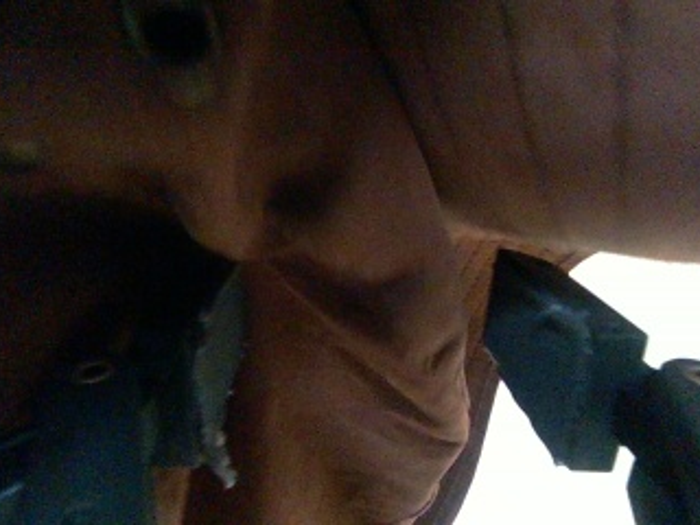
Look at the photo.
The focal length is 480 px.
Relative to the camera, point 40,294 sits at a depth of 7.6 cm.
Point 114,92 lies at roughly 7.9 cm from the camera.
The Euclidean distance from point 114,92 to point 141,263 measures 3.0 cm.
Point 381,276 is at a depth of 9.2 cm.
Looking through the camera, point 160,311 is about 7.5 cm away.
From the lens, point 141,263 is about 8.3 cm away.
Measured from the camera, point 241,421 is 10.6 cm away.
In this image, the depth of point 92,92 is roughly 7.8 cm.
